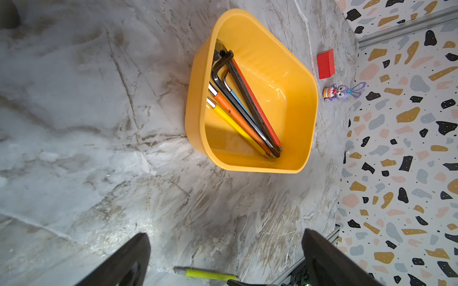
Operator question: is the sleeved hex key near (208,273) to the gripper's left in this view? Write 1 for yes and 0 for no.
1
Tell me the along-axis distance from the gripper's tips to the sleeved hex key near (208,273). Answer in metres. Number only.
0.082
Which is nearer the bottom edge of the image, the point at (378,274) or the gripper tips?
the point at (378,274)
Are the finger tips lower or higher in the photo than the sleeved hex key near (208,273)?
higher
